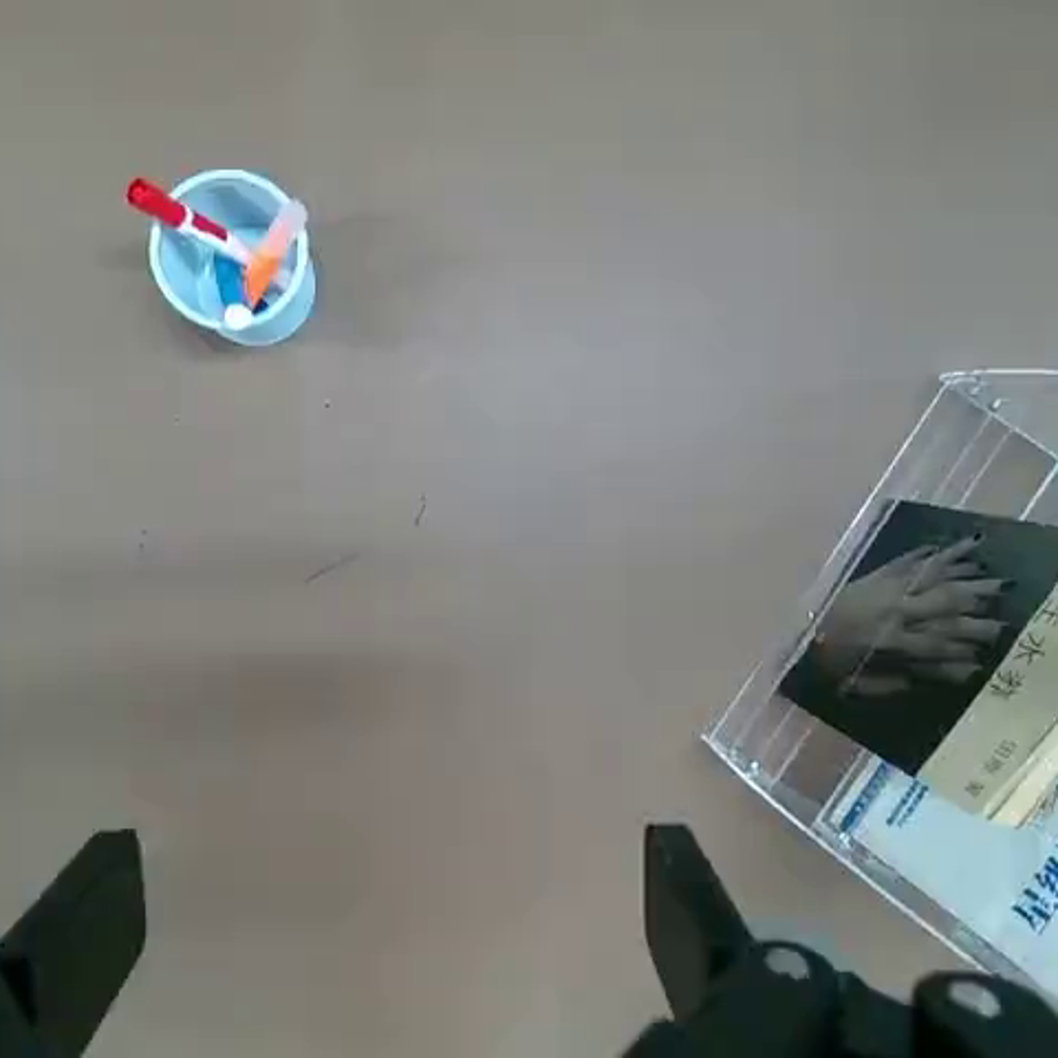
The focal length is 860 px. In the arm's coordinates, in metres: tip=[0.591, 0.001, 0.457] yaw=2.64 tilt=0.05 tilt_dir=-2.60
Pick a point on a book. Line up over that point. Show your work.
Book: at (977, 640)
Spot straight below the gripper: (421, 565)
Offset right in the picture ≈ 0.314 m
Offset up in the picture ≈ -0.032 m
Picture right, in the arm's axes = (cos(yaw), sin(yaw)) = (cos(2.64), sin(2.64)) = (-0.877, 0.481)
Picture up, in the arm's axes = (-sin(yaw), cos(yaw)) = (-0.481, -0.877)
Move = offset right · picture right + offset up · picture up = 0.314 · (-0.877, 0.481) + (-0.032) · (-0.481, -0.877) = (-0.260, 0.179) m
Goal = tip + move = (0.591, 0.001) + (-0.260, 0.179) = (0.331, 0.180) m
Length of the move = √((-0.260)² + 0.179²) = 0.316 m
Lined up already (within 0.02 m)? 0.316 ≥ 0.02, so no
